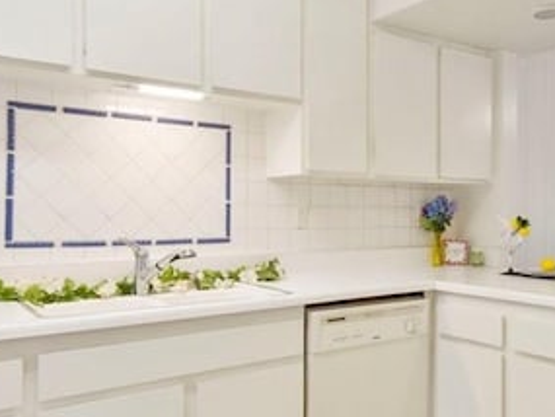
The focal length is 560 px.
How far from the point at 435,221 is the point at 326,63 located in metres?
1.09

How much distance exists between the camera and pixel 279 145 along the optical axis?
8.48ft

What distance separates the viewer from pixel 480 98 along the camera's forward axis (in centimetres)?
292

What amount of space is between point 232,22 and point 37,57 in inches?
27.4

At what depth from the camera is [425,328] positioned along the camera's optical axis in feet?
7.76

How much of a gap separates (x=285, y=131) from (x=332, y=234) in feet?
1.98

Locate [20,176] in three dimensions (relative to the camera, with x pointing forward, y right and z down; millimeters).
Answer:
(2208, -886, -116)

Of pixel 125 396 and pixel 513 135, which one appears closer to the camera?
pixel 125 396

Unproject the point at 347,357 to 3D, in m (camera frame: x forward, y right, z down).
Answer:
(2.18, 0.28, 0.58)

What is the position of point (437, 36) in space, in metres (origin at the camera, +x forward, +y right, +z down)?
(2.76, 0.82, -0.87)

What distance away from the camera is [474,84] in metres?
2.90

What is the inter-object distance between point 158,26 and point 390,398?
5.52 feet

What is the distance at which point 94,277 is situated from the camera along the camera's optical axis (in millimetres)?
2257

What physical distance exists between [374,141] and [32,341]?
1.60 m

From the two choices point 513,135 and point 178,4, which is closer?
point 178,4

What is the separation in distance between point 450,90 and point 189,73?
1.39 meters

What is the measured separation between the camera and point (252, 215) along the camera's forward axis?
2636 millimetres

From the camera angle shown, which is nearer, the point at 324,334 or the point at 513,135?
the point at 324,334

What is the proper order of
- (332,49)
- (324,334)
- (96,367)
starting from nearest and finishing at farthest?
(96,367) < (324,334) < (332,49)

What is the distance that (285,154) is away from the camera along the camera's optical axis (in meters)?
2.55

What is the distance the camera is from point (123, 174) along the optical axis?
236 centimetres

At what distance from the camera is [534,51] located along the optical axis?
115 inches

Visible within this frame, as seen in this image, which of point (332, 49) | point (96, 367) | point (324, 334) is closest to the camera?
point (96, 367)
